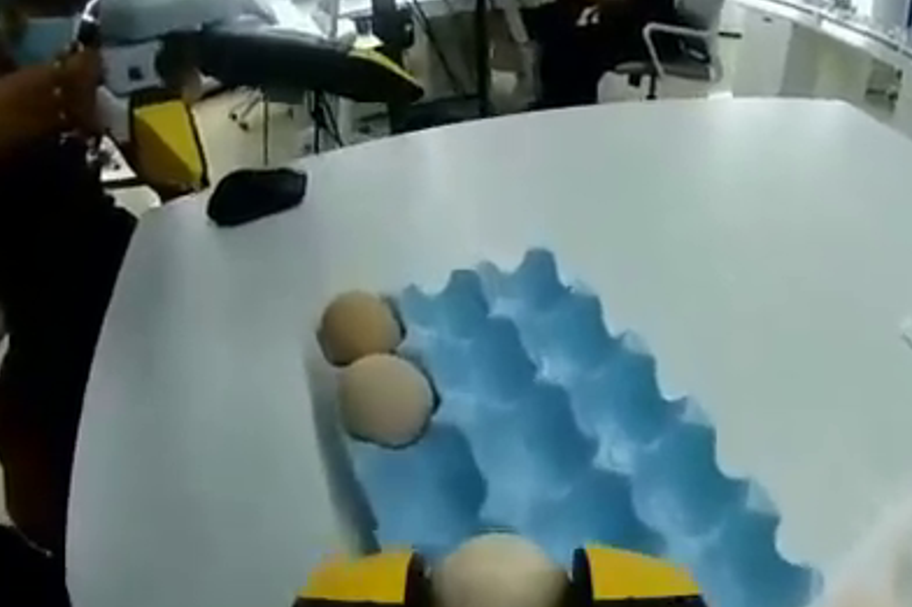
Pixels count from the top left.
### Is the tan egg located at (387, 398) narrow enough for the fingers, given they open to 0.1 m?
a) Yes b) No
a

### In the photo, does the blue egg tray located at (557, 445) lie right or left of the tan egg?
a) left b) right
b

